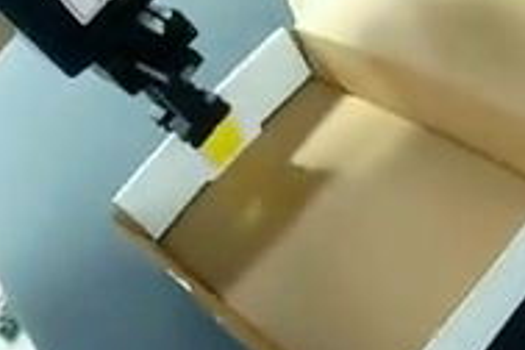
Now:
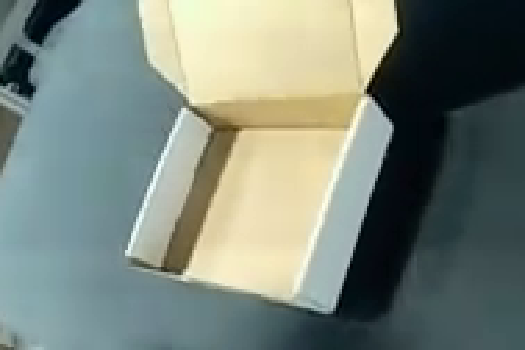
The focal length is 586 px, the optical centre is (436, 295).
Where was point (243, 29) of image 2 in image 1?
out of view
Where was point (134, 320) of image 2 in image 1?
[97, 289]
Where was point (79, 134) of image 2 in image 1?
hidden
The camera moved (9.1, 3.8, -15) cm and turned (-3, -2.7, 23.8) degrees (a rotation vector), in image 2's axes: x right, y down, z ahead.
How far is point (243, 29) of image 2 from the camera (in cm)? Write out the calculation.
Same point in image 1: out of view, so can't triangulate
Estimated depth ≈ 39.4 cm
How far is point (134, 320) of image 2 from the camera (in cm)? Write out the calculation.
Same point in image 1: (97, 289)
Lens distortion: too large to triangulate
Estimated depth ≈ 47.8 cm
